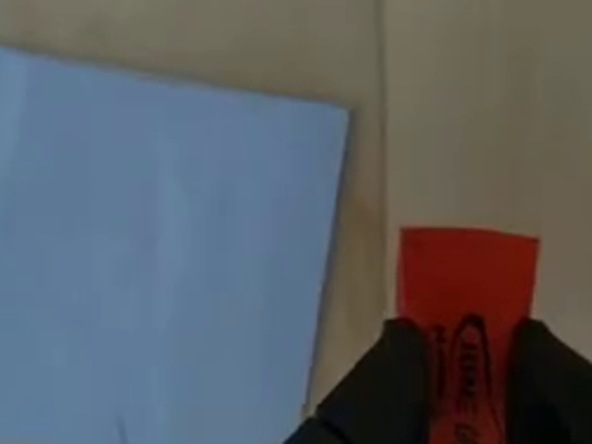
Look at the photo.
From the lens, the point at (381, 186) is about fifteen centimetres away.
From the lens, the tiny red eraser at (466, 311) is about ten centimetres away.
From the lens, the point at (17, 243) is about sixteen centimetres away.
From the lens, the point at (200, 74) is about fifteen centimetres away.
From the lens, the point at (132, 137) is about fifteen centimetres away.
